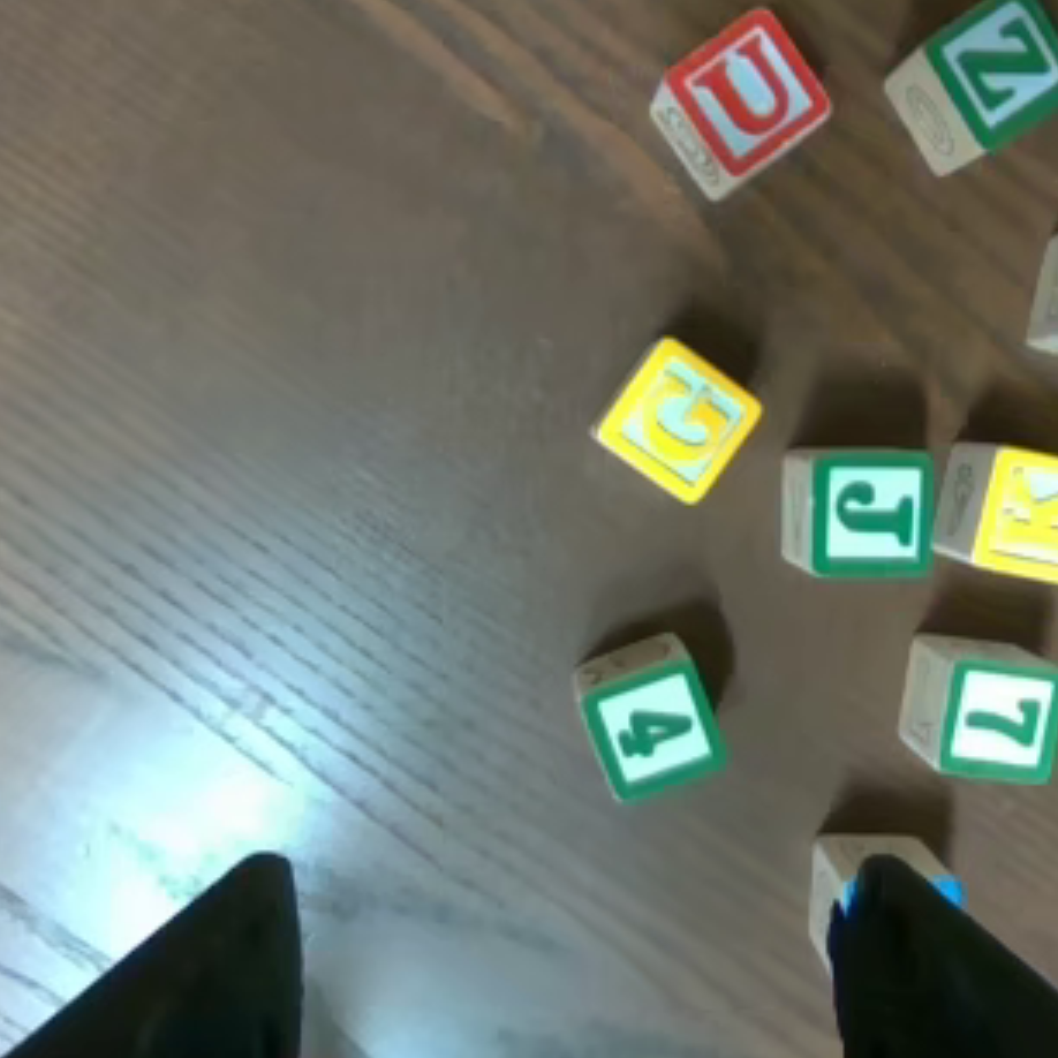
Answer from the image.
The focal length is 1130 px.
Input: How broad is the yellow block seen at (679, 420)? I need it in centimeters. Roughly is fine. Leave out the unit.
Output: 3
Input: Distance, the red-faced block seen at (741, 101) to the yellow block seen at (679, 420)? I need it in centimeters. Roughly is fine. Leave out the unit.
Output: 8
